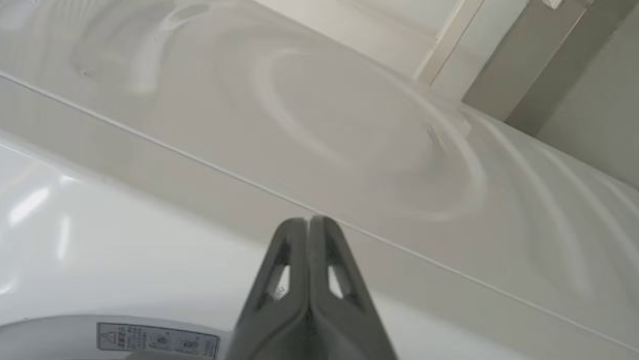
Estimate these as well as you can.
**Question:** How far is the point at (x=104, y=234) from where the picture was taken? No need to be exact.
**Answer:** around 24 cm

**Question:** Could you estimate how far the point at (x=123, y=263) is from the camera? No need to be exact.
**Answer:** around 25 cm

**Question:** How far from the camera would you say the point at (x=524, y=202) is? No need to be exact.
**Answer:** around 39 cm

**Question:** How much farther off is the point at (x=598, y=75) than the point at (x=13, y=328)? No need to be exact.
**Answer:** around 58 cm

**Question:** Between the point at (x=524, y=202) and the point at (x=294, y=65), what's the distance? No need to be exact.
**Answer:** around 20 cm

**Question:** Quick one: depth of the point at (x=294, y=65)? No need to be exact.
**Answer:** around 39 cm

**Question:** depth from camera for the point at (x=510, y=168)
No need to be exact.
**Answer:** around 44 cm

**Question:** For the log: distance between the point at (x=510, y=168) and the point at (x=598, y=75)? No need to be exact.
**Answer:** around 55 cm

